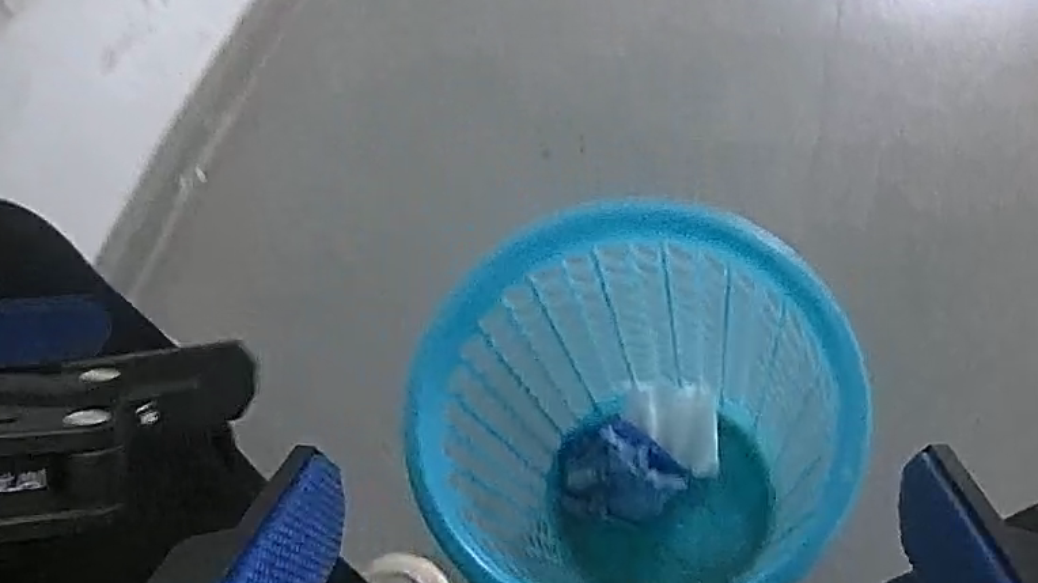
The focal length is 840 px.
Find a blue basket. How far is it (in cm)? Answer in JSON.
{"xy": [622, 294], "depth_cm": 59.0}
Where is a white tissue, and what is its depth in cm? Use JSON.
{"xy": [675, 416], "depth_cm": 66.9}
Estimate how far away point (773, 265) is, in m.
0.488
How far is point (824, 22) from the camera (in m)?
0.917
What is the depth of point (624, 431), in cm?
65.6
